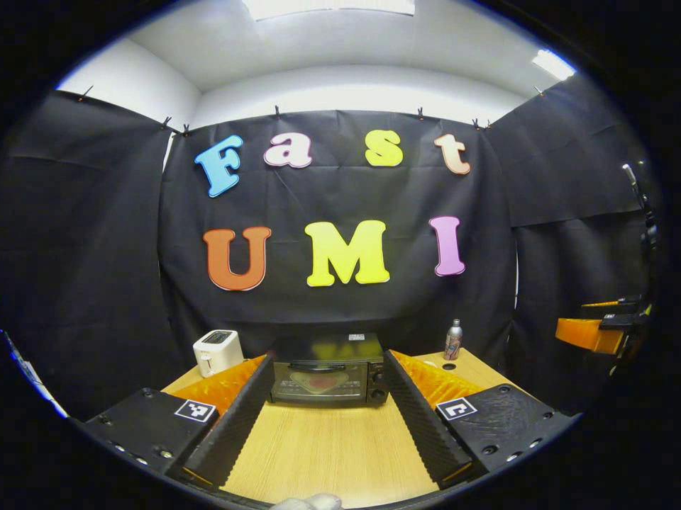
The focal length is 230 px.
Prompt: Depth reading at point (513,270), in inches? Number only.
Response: 33.9

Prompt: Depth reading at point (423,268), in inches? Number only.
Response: 35.7

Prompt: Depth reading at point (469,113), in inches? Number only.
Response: 38.5

